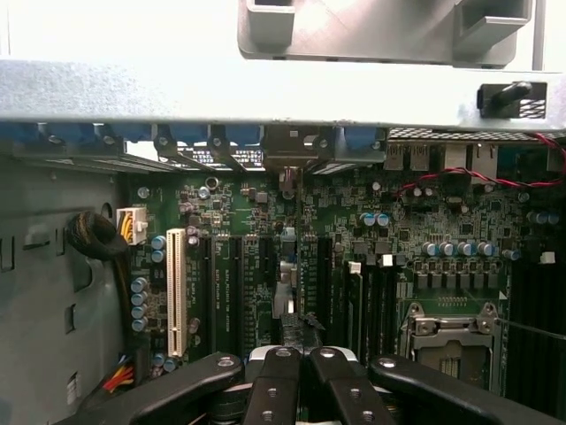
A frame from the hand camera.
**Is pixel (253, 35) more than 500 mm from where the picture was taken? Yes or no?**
no

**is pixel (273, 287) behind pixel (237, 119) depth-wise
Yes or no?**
yes

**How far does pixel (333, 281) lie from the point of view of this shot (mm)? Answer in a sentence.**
The depth is 248 mm.

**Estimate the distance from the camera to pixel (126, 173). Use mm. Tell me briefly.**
237 mm.

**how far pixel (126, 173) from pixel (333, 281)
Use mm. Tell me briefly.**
~163 mm

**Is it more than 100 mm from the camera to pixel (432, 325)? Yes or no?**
yes

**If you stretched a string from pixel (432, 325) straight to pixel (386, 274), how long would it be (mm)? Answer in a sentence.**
I'd say 52 mm.

